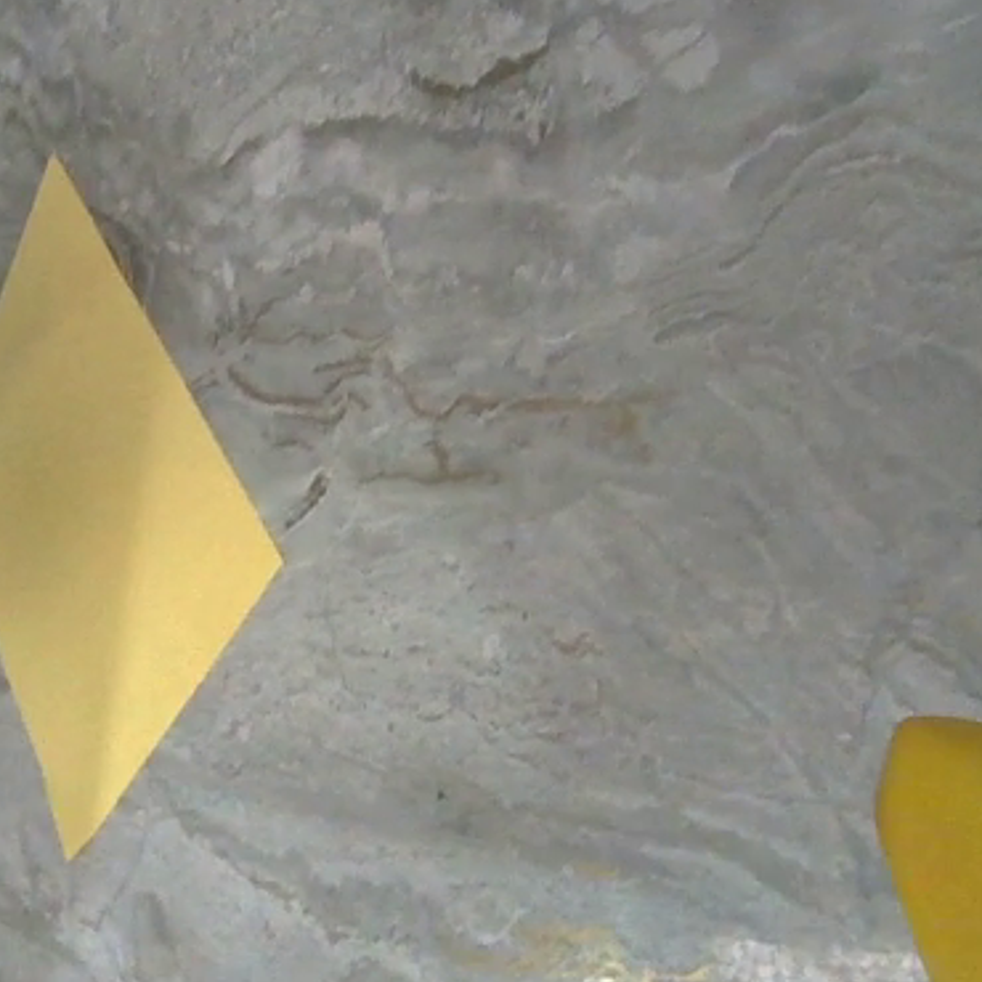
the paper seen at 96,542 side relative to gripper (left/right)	Left
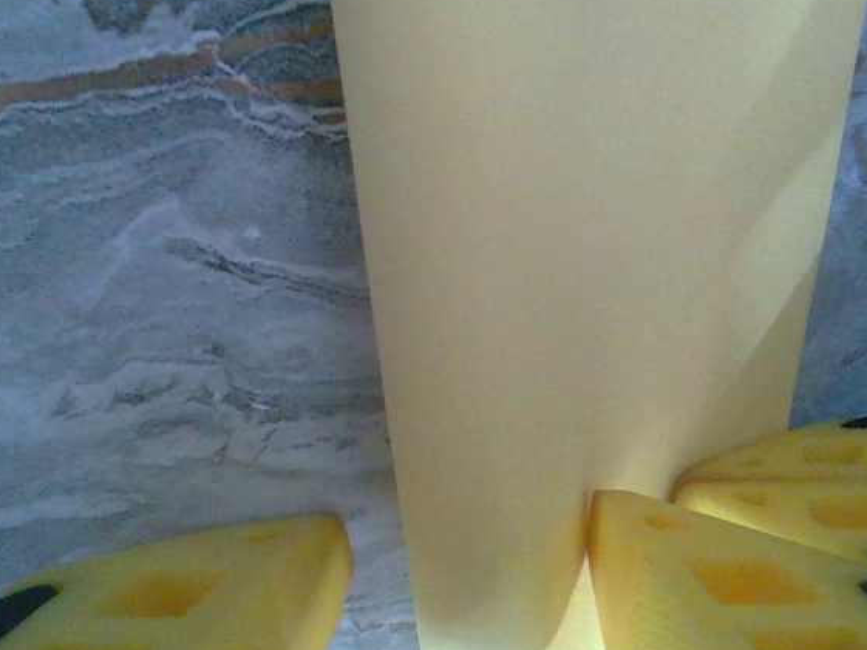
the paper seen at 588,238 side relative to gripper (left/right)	Right
